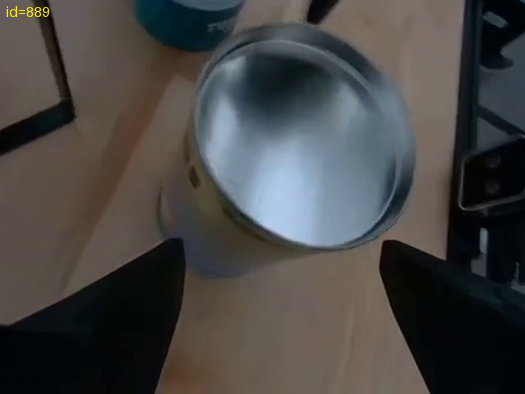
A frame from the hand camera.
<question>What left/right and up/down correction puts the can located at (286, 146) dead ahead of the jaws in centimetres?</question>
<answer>You'd go 0.1 centimeters to the left and 3.2 centimeters up.</answer>
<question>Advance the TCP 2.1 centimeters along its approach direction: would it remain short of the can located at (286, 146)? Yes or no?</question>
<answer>no</answer>
